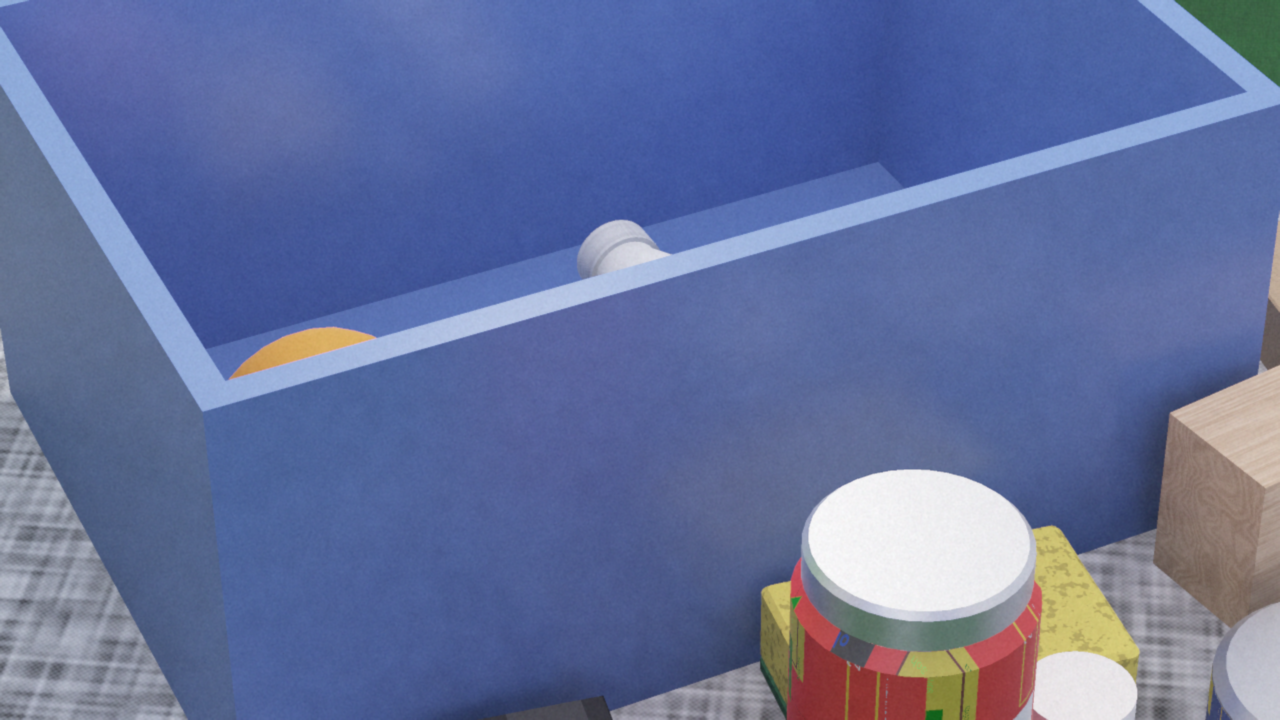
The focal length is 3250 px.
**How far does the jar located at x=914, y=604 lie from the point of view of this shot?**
roughly 896 millimeters

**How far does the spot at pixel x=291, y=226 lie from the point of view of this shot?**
roughly 1233 millimeters

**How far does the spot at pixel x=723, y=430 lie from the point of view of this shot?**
roughly 1038 millimeters

